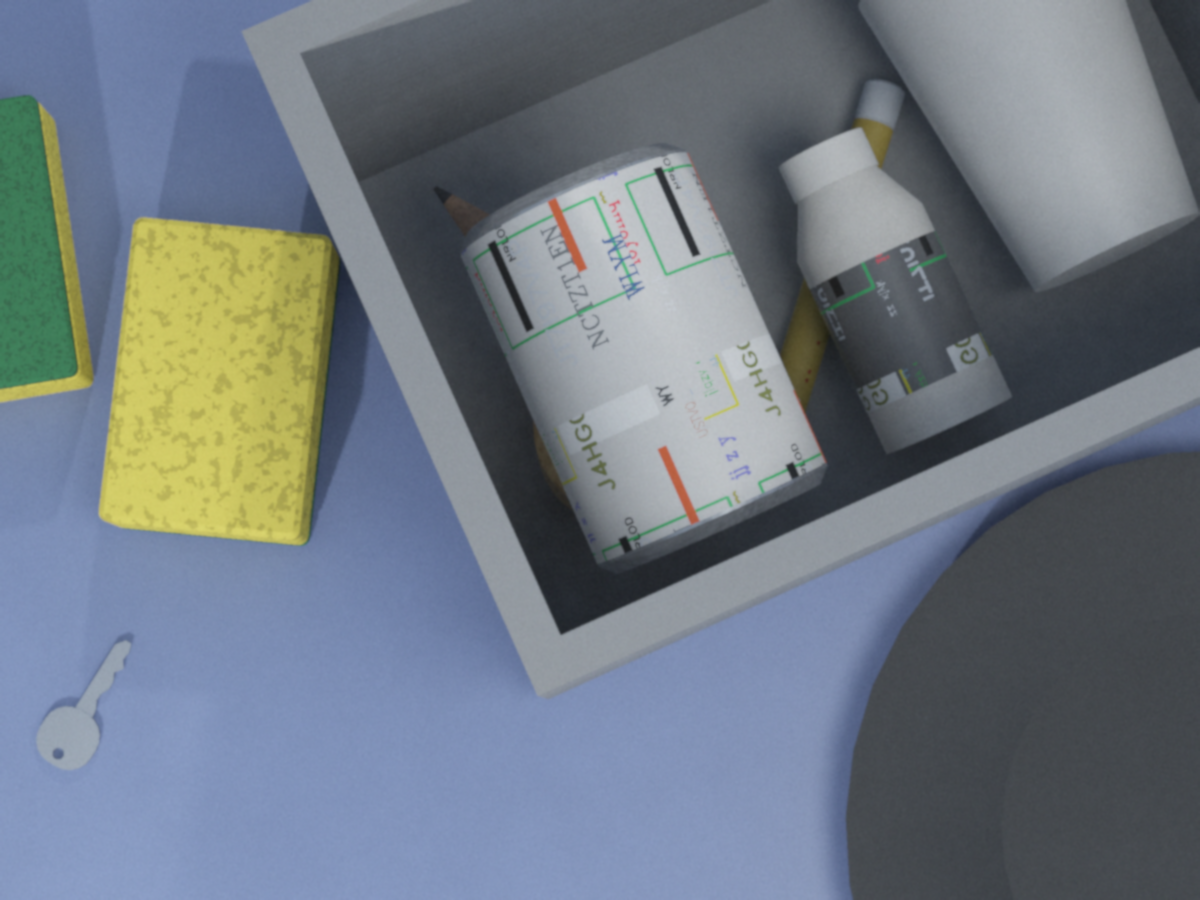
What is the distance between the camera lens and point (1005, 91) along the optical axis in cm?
77.5

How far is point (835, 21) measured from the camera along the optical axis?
0.850 m

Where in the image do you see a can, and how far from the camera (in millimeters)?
(642, 355), 694 millimeters

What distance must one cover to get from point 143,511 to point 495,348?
0.430 feet

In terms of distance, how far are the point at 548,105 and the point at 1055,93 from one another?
178 mm

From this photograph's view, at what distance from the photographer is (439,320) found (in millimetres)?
838

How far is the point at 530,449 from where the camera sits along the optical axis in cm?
83.4

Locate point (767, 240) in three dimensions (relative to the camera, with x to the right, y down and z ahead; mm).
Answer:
(57, -72, 842)

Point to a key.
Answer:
(80, 720)

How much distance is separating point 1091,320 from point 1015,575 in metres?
0.093

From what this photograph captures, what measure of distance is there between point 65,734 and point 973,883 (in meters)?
0.307

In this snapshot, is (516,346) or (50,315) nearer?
(516,346)

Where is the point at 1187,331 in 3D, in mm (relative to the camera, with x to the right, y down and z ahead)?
(200, -40, 839)

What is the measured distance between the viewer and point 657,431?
2.276ft

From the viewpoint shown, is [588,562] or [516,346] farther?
[588,562]

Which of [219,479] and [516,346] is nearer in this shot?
[516,346]

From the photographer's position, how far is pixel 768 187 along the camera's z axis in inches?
33.22

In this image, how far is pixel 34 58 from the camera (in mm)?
851

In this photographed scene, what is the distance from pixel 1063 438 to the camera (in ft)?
2.187
